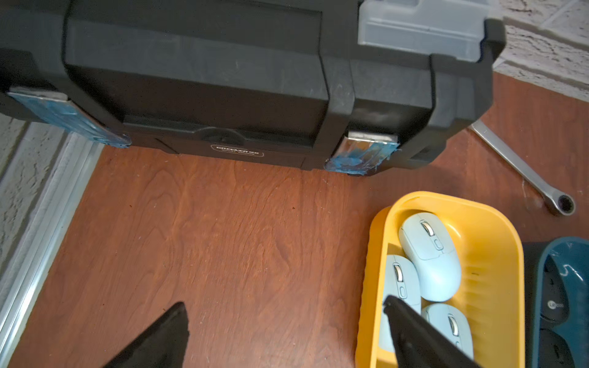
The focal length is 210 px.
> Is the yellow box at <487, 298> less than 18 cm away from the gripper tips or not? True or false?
False
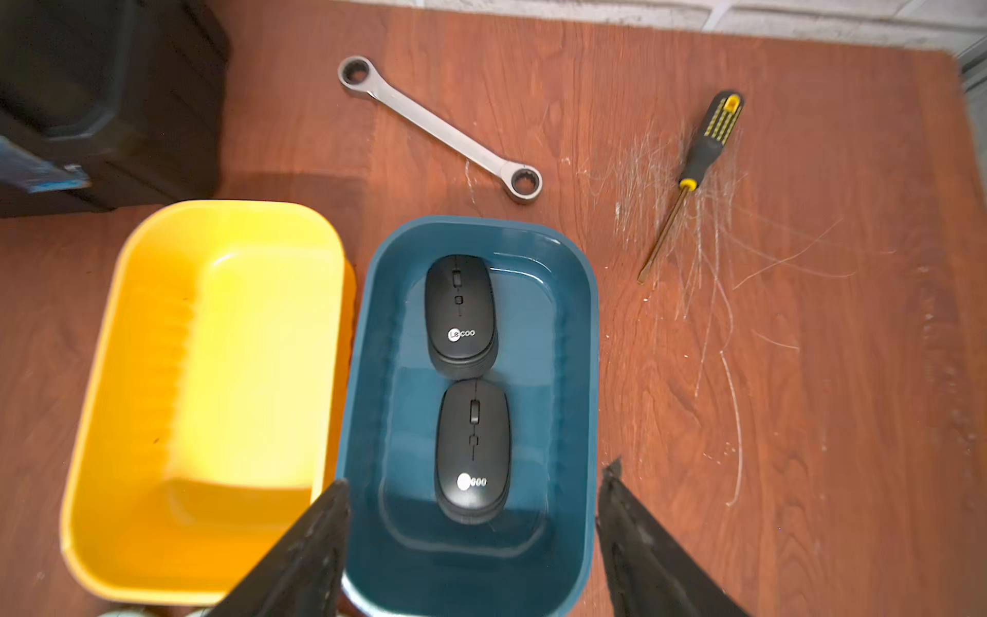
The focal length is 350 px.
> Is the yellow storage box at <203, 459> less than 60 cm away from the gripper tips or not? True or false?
True
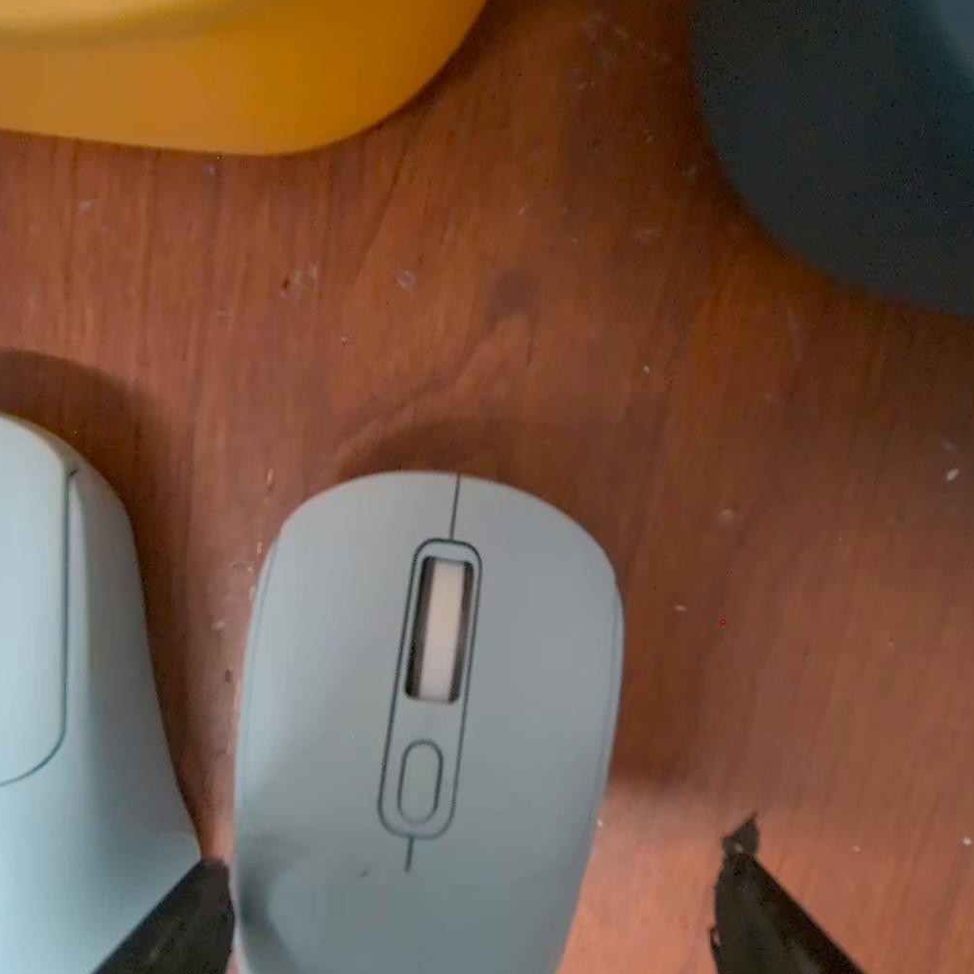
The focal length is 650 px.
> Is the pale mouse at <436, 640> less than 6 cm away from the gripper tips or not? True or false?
True
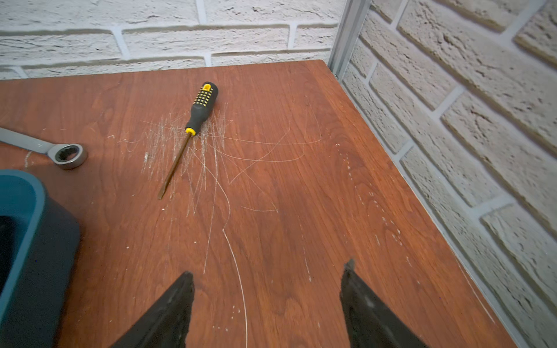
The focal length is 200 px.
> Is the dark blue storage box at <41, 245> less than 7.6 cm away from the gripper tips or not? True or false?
False
